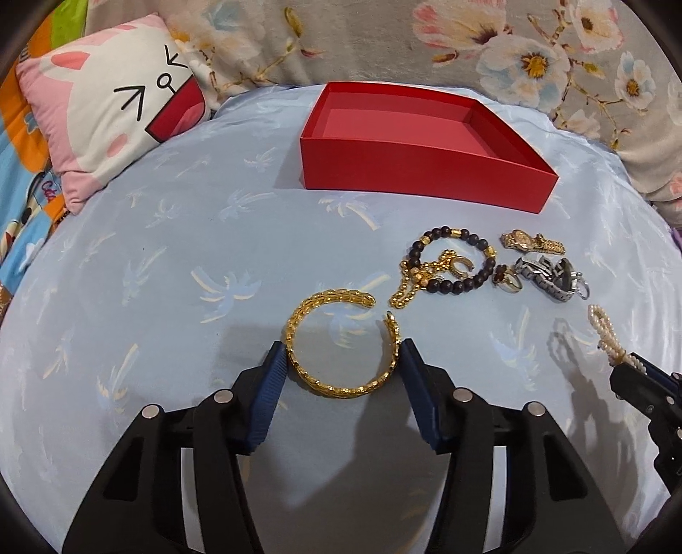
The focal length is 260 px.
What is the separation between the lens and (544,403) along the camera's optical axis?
4.01 inches

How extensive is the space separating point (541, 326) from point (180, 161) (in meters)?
0.412

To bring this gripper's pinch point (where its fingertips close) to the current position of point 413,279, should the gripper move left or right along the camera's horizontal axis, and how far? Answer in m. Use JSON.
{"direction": "right", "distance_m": 0.043}

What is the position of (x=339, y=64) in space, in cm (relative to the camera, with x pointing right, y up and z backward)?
(-0.2, 41.1, -38.4)

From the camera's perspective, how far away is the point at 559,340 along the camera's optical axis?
125 millimetres

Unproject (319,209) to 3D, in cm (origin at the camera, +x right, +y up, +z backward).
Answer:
(-1.6, 5.3, -19.9)

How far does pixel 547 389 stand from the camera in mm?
107

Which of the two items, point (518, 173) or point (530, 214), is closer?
point (518, 173)

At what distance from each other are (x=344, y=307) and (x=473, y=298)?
8.1 cm

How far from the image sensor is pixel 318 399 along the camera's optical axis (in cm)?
11.3

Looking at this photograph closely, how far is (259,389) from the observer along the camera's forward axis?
83mm

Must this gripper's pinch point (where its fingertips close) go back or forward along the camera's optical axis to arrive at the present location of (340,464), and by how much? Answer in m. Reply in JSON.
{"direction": "back", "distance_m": 0.037}

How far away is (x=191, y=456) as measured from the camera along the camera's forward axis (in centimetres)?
8.9

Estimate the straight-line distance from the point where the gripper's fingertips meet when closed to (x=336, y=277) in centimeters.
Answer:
4.4

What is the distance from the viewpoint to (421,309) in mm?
144

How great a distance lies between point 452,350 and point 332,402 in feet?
0.224

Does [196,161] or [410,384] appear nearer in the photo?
[410,384]

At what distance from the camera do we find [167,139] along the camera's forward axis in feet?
1.143

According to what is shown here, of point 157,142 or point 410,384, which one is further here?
point 157,142

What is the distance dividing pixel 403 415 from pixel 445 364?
3.5 centimetres

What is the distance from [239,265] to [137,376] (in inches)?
3.89

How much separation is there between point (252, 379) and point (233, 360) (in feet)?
0.136

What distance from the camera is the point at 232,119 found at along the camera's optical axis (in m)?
0.335

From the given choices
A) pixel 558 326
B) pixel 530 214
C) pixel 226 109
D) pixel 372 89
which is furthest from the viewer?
pixel 226 109

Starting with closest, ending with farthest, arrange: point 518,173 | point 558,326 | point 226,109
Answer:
point 558,326
point 518,173
point 226,109

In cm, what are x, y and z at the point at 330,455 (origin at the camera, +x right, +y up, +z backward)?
(-0.5, -7.9, -9.6)

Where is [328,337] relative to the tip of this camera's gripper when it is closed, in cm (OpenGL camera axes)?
(-0.6, 0.3, -0.2)
